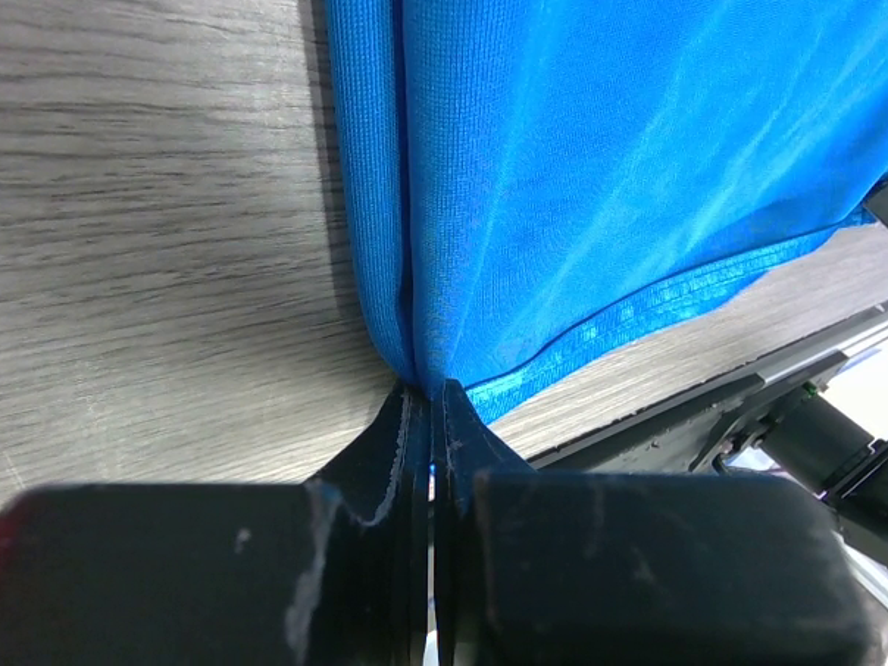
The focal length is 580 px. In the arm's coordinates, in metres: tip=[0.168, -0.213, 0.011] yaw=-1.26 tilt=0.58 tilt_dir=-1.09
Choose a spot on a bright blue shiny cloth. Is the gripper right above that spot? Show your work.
Bright blue shiny cloth: pixel (588, 144)
Going straight down, the gripper lands at: (418, 375)
Error right in the picture ≈ 0.041 m
Error up in the picture ≈ 0.056 m
Picture right, in the arm's axes = (cos(yaw), sin(yaw)) = (cos(-1.26), sin(-1.26)) = (0.306, -0.952)
Picture up, in the arm's axes = (-sin(yaw), cos(yaw)) = (0.952, 0.306)
Move = error right × picture right + error up × picture up = 0.041 × (0.306, -0.952) + 0.056 × (0.952, 0.306) = (0.066, -0.022) m
Goal = tip + move = (0.168, -0.213) + (0.066, -0.022) = (0.234, -0.235) m
Distance to move = √(0.066² + (-0.022)²) = 0.070 m
Lined up (within 0.02 m)? 0.070 ≥ 0.02, so no
